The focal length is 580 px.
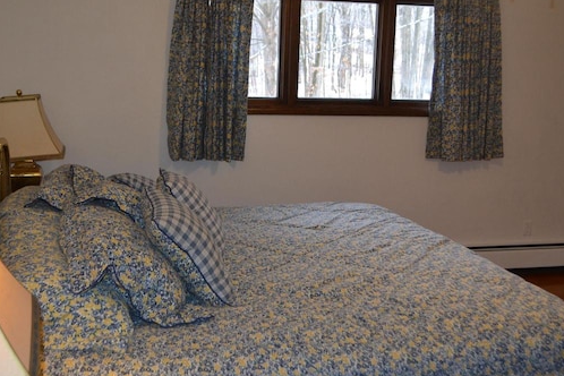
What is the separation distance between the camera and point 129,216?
1.97 m

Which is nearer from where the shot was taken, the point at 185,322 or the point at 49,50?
the point at 185,322

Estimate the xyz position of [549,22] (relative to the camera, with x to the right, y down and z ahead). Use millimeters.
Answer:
(1908, -1184, 4233)

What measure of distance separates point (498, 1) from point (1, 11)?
318cm

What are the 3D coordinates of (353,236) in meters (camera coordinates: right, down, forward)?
(0.32, 0.22, 2.62)

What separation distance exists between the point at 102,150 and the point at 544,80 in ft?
10.3

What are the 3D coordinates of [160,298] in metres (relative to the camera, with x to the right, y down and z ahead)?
(-0.34, 0.31, 1.60)

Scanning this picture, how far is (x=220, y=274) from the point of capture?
1803 millimetres

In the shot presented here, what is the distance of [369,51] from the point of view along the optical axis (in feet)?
13.1

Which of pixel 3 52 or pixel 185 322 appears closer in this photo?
pixel 185 322

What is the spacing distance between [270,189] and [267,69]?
0.79 m

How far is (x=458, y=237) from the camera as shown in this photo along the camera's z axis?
14.1 feet

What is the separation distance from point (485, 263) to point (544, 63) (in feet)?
8.44

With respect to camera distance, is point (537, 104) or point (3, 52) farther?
point (537, 104)

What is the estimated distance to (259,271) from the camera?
2.11 meters

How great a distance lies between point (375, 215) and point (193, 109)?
128cm

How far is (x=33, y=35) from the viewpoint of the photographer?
130 inches

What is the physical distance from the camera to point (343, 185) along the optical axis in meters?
4.01

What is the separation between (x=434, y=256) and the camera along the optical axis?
7.68ft

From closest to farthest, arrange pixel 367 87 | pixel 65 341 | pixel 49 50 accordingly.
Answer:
pixel 65 341, pixel 49 50, pixel 367 87

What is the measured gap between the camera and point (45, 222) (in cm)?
182

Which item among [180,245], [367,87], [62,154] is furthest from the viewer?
[367,87]

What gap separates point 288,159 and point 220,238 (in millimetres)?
1693
